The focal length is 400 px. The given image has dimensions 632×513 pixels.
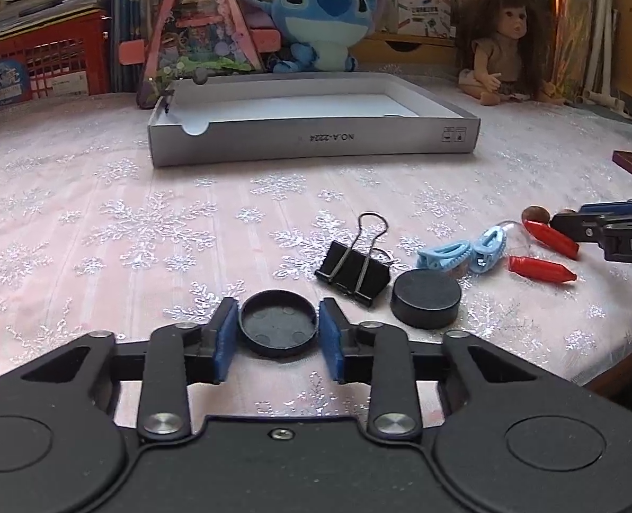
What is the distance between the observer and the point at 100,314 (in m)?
0.164

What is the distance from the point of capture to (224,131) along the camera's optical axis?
28.9 cm

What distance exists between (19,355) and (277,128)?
243mm

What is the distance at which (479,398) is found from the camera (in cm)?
6.8

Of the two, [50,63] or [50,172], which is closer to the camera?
[50,172]

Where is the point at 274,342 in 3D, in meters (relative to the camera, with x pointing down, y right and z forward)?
(0.034, -0.016, 0.155)

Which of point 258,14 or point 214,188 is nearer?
point 214,188

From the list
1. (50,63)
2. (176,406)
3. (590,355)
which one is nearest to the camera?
(176,406)

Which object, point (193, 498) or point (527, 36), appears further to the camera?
point (527, 36)

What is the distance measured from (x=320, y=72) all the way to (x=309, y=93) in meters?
0.033

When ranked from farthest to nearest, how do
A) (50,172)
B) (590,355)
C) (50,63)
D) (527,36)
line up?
(527,36)
(50,63)
(50,172)
(590,355)

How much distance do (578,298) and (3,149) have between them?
536 mm

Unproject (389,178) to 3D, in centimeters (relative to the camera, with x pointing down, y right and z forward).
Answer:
(-5.9, 5.7, 29.8)

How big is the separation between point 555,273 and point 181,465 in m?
0.217

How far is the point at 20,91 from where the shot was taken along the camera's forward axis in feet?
1.489

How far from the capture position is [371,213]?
0.253m

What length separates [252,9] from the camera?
1.662 ft

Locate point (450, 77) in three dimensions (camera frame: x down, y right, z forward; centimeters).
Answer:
(-32.5, 25.6, 65.3)

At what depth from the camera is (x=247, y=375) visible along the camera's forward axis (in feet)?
0.482

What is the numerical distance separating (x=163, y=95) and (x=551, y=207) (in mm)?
389

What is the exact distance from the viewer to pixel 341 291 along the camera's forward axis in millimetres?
191

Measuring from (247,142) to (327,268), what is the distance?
15.5 centimetres

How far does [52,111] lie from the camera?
43.5 cm
